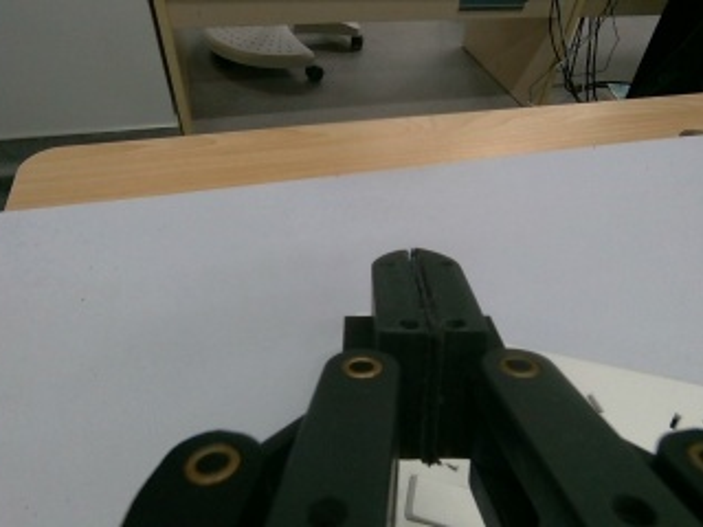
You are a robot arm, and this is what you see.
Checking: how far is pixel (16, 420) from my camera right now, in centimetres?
18.8 centimetres
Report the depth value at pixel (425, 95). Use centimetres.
167.4 centimetres
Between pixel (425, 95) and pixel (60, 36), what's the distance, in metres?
1.093 metres
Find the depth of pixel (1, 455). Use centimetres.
17.9 centimetres
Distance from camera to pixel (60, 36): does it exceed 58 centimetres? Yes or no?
yes
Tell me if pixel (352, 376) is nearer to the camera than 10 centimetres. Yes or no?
yes
